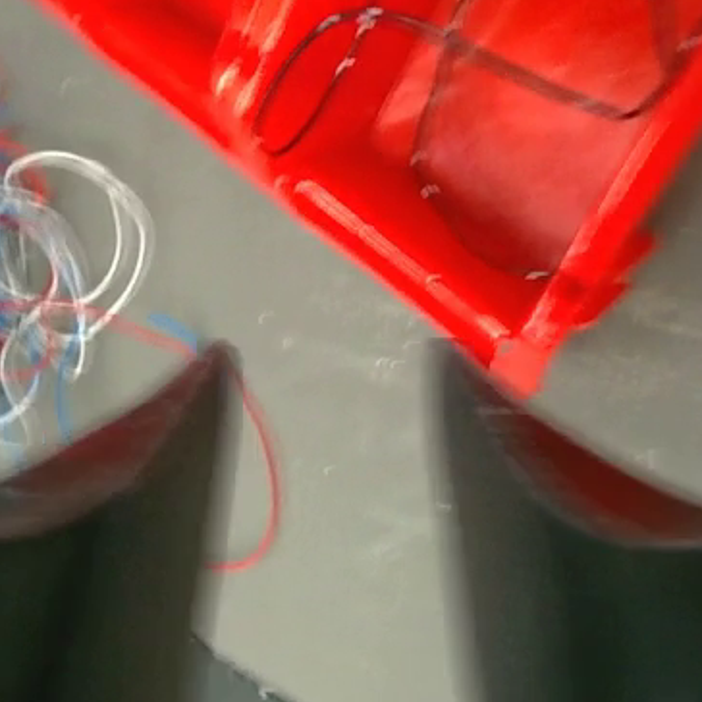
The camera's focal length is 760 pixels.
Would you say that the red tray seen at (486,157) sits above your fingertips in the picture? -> yes
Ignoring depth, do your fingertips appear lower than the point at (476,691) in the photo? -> no
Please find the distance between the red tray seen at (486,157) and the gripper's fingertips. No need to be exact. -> 14 cm
